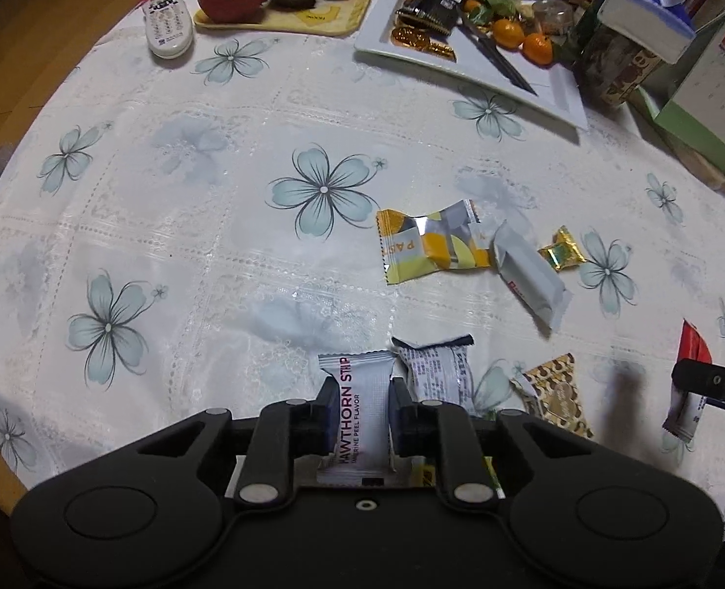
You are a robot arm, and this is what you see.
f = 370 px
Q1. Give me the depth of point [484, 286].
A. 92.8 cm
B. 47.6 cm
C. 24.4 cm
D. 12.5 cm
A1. C

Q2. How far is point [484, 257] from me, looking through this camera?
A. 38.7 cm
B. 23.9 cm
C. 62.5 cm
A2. B

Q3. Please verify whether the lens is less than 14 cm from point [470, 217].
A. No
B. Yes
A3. A

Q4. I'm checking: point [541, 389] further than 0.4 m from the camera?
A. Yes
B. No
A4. B

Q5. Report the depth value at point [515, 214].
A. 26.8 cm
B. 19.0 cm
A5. A

